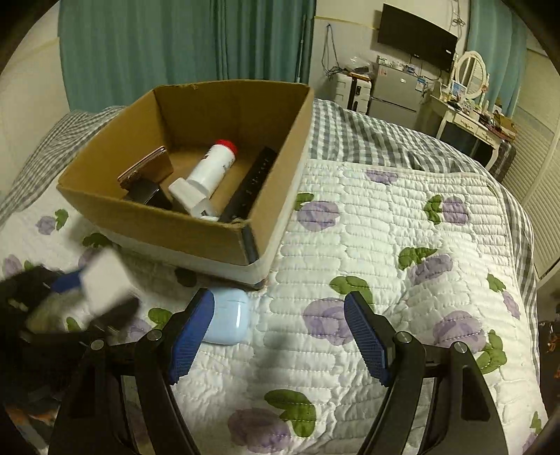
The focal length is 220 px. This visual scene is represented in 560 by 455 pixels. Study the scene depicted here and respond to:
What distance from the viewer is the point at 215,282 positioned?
182mm

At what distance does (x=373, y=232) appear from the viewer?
0.213 m

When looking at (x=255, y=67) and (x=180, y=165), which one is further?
(x=255, y=67)

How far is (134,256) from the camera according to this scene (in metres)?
0.198

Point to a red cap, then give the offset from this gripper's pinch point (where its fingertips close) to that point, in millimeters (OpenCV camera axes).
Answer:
(227, 144), offset (-63, -145, 109)

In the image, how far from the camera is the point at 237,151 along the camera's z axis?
0.272m

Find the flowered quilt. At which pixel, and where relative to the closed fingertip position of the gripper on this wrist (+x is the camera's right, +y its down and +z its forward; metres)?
(403,280), offset (0.120, 0.008, 0.054)

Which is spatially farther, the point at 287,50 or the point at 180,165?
the point at 287,50

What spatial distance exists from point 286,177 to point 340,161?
168 mm

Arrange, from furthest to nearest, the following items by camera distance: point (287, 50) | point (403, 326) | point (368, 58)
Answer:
point (287, 50)
point (368, 58)
point (403, 326)

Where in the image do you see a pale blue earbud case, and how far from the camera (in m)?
[226,320], 0.152 m

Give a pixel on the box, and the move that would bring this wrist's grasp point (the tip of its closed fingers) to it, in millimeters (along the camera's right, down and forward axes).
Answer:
(266, 217), offset (-8, -46, -11)

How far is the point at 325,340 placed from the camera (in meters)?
0.153

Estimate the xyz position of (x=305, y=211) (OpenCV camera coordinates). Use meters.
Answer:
(0.028, -0.025, 0.228)

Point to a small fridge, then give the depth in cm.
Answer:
(396, 91), 116.7 cm

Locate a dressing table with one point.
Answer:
(467, 119)

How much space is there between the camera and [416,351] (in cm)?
5.8

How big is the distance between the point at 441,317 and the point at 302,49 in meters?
2.140

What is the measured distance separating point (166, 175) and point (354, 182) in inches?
9.38

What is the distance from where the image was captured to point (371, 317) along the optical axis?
0.083m

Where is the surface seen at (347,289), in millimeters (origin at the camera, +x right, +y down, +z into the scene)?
(59, 47, 177)

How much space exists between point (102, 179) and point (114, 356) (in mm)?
215

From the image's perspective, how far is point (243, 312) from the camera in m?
0.159
